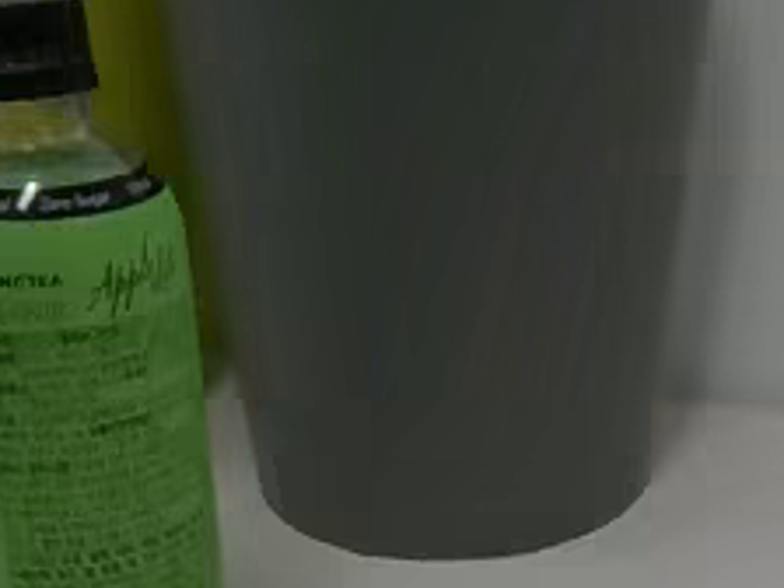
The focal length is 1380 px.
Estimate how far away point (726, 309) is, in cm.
61.2
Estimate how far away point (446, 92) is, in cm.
41.1
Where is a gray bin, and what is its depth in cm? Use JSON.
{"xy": [442, 201], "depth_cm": 42.9}
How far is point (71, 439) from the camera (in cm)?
31.6
